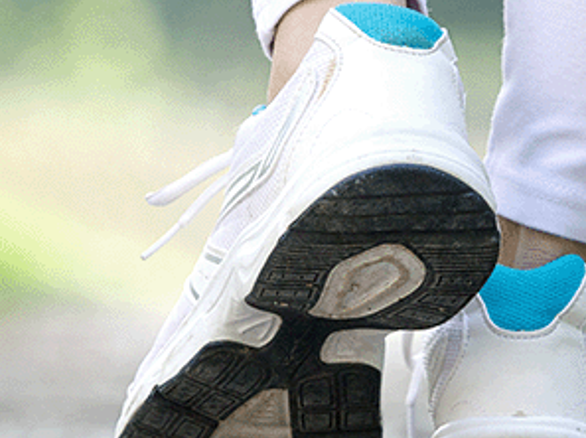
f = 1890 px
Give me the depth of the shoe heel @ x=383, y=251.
It's about 23 in away.
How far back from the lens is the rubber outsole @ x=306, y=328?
About 24 in from the camera.
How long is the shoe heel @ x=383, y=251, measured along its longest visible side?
close to 3 in
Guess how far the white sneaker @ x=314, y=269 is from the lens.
Roughly 23 in.
